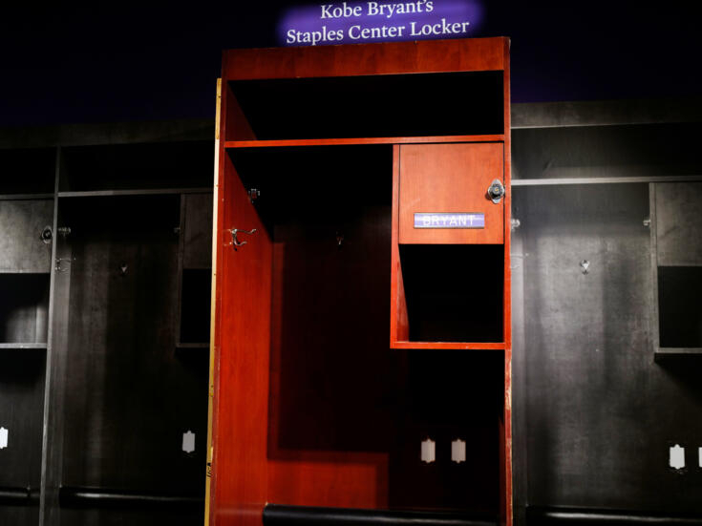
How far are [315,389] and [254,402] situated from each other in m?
0.34

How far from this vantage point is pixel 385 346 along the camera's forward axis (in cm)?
320

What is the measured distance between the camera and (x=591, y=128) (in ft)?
10.4

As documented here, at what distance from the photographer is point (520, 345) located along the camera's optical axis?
138 inches

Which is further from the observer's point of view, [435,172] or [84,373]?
[84,373]

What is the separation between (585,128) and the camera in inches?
125

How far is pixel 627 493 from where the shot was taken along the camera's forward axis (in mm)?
3341

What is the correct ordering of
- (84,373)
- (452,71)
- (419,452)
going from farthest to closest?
(84,373)
(419,452)
(452,71)

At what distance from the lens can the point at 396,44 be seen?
258 centimetres

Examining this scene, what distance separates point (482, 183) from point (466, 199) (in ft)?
0.28

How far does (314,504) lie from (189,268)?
1358mm

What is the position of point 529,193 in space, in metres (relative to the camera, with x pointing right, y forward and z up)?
(0.95, 3.53, 0.37)

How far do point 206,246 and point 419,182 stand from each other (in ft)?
4.76

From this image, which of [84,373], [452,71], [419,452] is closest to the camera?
[452,71]

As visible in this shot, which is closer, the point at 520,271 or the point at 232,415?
the point at 232,415

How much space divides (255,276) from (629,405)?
2.00 metres

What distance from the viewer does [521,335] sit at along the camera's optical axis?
11.5 ft

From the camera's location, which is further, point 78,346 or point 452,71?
point 78,346

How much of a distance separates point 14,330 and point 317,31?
7.98 feet

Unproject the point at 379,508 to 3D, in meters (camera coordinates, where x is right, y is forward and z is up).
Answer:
(0.13, 3.13, -1.15)

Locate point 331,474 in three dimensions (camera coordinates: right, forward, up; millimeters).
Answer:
(-89, 3156, -997)

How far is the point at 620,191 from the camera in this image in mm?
3452

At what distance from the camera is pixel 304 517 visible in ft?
10.0
